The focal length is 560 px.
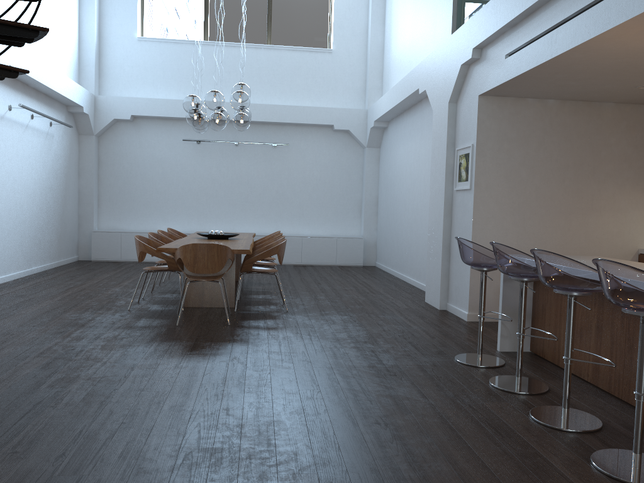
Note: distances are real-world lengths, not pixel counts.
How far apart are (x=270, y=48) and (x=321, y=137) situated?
7.09 feet

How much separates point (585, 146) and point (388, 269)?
5.12 metres

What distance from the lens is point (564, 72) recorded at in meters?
5.00

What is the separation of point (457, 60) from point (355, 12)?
6269 millimetres

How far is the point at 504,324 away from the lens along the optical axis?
4907mm

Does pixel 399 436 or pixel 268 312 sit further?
pixel 268 312

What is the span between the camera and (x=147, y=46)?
38.0 ft

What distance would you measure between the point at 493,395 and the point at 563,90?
354cm

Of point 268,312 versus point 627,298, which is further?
point 268,312

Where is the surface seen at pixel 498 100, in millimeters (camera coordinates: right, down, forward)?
(1941, -1547, 6138)

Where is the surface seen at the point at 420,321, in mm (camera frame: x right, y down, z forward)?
(1091, 882, 6183)

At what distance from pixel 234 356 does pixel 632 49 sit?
391cm

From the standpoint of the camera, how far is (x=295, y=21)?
40.2 ft

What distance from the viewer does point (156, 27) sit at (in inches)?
469

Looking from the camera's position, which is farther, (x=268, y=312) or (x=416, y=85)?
(x=416, y=85)

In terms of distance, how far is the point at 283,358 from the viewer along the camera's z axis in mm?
4486

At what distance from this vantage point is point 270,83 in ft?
39.1

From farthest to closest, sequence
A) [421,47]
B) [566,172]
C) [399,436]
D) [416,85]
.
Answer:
[421,47] → [416,85] → [566,172] → [399,436]

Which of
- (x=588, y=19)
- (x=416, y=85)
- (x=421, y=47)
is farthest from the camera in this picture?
(x=421, y=47)

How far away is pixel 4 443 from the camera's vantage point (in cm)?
276

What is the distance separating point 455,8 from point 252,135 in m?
6.10

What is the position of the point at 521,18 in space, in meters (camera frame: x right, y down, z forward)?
(1.82, -2.03, 5.07)

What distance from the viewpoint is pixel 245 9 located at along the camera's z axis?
12.1 meters
